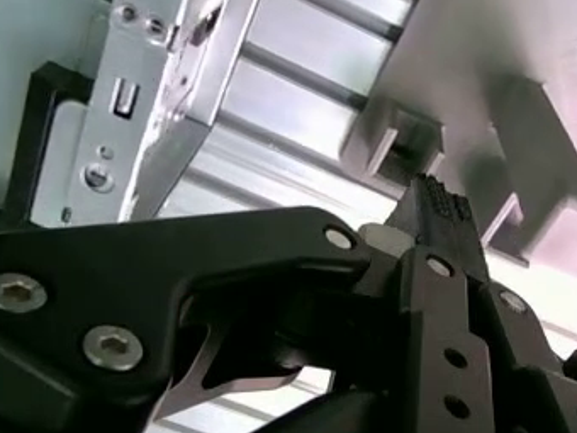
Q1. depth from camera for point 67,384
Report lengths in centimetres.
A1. Close to 7.1cm.

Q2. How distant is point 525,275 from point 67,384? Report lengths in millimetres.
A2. Roughly 366mm in a straight line.

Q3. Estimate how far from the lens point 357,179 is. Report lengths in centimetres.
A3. Point 357,179 sits about 38.1cm away.

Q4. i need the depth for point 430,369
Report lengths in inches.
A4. About 3.4in.

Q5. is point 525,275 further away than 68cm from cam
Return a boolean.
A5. false

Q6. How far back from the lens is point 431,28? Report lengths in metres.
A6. It's roughly 0.332m from the lens.

